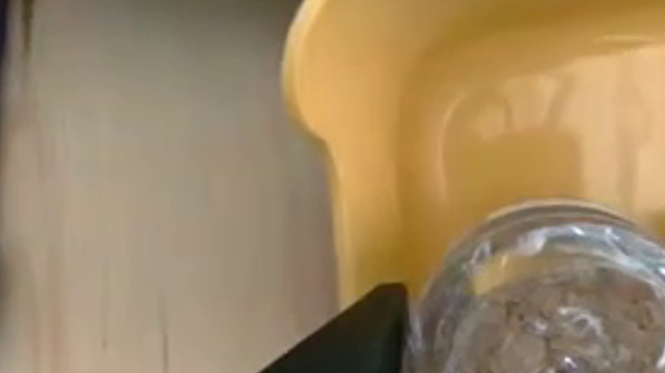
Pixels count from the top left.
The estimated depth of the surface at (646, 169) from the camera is 14.8 cm.
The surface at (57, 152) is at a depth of 17.6 cm.
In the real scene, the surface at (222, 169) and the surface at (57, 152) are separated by 3.5 cm, point to point.
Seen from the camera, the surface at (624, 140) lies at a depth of 14.9 cm.
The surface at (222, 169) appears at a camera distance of 16.9 cm.
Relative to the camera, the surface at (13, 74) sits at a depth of 17.7 cm.
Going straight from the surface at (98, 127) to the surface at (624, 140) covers 10.7 cm.
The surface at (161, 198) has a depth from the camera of 17.1 cm.
